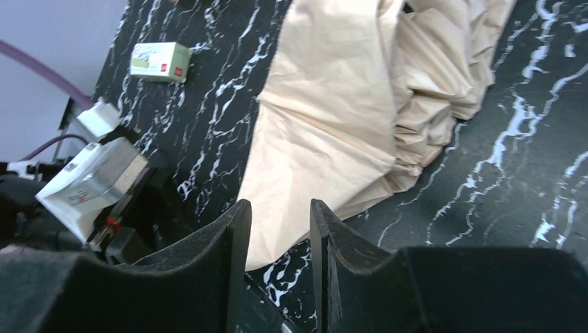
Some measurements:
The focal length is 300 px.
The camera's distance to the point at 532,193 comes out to 0.25 m.
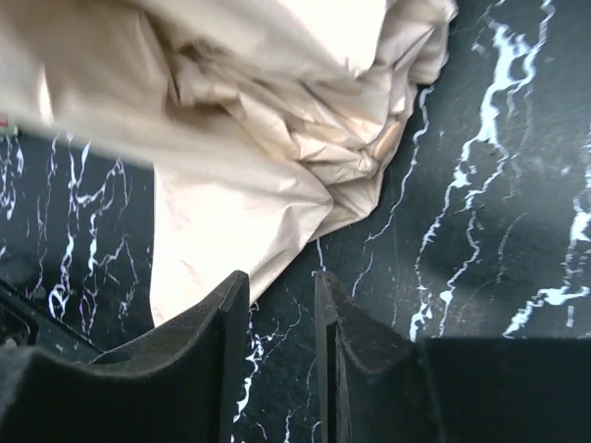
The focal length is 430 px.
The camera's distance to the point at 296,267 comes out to 0.30 m.
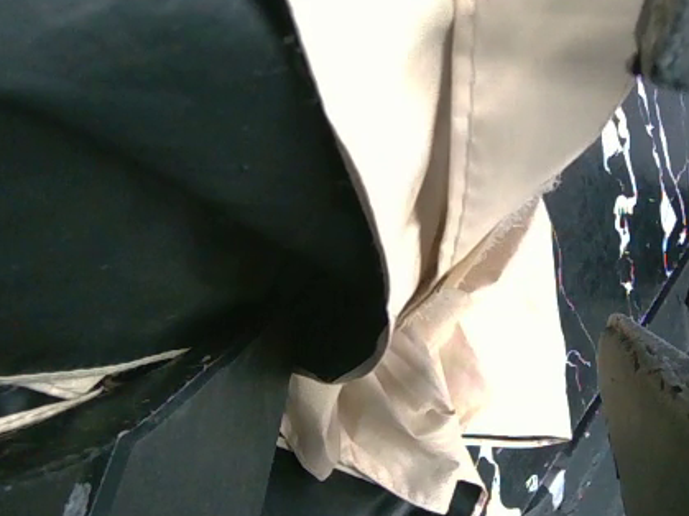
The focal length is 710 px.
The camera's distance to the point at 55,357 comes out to 0.11 m.
